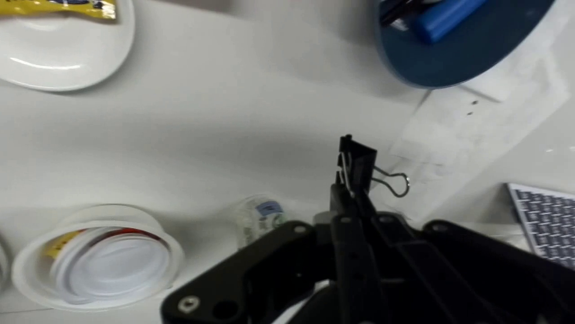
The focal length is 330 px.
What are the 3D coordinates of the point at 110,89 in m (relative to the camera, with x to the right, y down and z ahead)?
(-0.151, -0.063, 0.278)

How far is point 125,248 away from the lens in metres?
0.362

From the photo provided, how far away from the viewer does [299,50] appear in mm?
308

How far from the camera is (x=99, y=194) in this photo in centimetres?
34.2

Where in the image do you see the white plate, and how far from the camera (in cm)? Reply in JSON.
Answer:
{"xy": [68, 63], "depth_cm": 24.6}

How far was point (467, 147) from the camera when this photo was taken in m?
0.484

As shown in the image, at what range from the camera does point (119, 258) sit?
36.9 cm

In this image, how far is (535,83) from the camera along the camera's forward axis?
0.437 meters

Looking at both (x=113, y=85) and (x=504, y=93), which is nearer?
(x=113, y=85)

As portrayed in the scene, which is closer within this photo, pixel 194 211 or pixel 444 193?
pixel 194 211

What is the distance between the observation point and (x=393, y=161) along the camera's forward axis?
45.5 centimetres

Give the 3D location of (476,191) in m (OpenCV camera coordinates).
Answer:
(0.326, 0.047, 0.573)

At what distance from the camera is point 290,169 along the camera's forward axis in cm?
40.5

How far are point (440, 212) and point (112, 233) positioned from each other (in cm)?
51.0

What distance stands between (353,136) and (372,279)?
32.5 centimetres

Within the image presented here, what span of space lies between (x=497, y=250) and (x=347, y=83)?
0.267 m

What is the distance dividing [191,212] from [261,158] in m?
0.109

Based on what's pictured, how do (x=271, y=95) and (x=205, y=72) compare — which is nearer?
(x=205, y=72)

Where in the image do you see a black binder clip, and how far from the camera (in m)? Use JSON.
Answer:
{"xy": [363, 165], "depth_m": 0.161}
